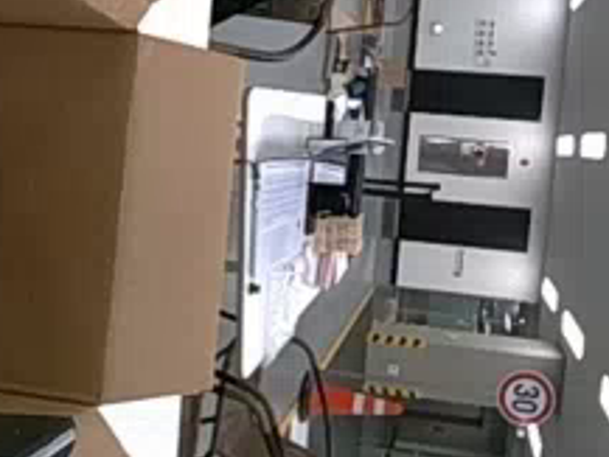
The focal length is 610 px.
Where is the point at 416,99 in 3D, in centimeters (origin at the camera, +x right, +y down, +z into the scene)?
(178.2, -205.0, 939.2)

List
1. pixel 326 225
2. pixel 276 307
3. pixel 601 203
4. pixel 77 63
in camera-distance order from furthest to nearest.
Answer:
pixel 601 203
pixel 326 225
pixel 276 307
pixel 77 63

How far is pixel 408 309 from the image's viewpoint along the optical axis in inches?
393.29

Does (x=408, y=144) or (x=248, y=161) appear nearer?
(x=248, y=161)

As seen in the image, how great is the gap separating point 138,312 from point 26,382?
7.4cm

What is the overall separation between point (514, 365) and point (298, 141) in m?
7.461

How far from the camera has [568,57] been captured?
8.767 m

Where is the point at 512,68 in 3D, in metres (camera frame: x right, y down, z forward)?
(3.224, -2.489, 9.006)

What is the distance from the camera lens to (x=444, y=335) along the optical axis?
334.22 inches

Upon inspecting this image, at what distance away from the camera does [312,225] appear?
1.739 metres

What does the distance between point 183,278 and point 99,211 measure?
6.6 centimetres

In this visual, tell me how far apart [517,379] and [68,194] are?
4958mm

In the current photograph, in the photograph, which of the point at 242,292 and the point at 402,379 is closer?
the point at 242,292

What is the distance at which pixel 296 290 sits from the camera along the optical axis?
158.0 centimetres

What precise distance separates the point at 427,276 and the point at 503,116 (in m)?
2.842

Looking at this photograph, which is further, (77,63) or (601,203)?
(601,203)

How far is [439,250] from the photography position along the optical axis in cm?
971.3

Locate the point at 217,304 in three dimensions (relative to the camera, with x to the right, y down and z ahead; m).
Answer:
(-0.055, 0.048, 0.405)

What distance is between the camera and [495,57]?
9036mm

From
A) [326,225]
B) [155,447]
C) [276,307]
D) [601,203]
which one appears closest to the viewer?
[155,447]

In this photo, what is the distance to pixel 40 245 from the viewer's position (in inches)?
14.35

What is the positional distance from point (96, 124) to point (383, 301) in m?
9.865

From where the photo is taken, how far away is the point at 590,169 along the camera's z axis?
7.027 metres
